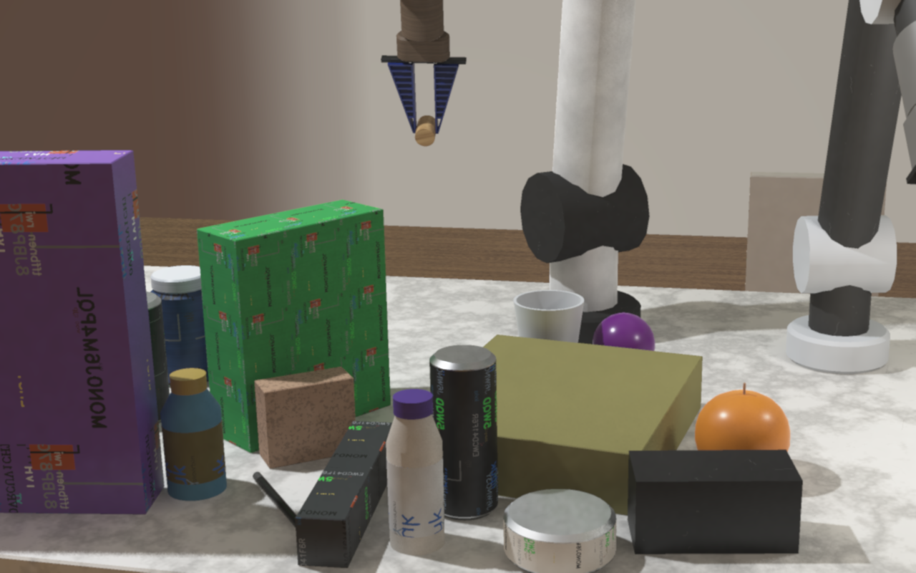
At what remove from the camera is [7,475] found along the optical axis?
1.045 m

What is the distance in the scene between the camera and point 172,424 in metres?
1.053

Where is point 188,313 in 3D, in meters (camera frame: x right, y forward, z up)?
(-0.276, 1.306, -0.028)

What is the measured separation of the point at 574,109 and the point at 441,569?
0.595 metres

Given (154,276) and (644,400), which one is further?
(154,276)

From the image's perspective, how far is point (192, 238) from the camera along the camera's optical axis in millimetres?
5723

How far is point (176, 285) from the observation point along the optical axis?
1297 millimetres

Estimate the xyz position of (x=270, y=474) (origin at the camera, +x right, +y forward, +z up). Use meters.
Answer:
(-0.164, 1.118, -0.165)

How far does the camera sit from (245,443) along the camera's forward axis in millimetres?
1166

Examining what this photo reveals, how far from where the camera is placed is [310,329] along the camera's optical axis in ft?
3.878

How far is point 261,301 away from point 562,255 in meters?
0.398

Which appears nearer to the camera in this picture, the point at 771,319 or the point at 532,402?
the point at 532,402

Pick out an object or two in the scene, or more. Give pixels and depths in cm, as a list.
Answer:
- can (559, 532): 92.7 cm
- bottle (192, 438): 105.5 cm

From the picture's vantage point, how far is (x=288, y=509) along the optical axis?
103.4cm

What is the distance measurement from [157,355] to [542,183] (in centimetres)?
46.3

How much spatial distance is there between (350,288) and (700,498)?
16.19 inches

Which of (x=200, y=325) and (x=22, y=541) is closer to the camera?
(x=22, y=541)

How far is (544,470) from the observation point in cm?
104.4
